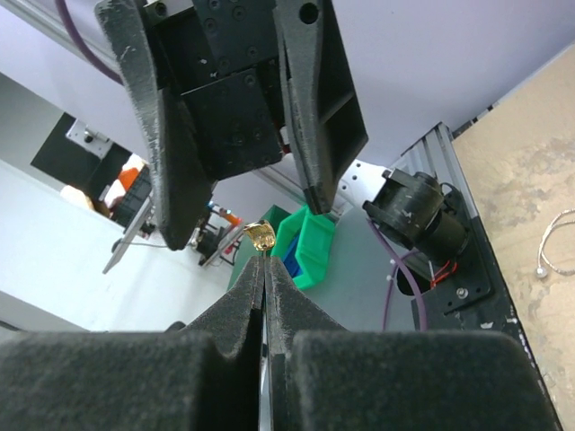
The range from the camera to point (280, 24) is 158 millimetres.
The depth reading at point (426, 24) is 639 millimetres.
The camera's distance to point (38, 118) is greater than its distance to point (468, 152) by 2420 millimetres.
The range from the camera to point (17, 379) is 30 millimetres.
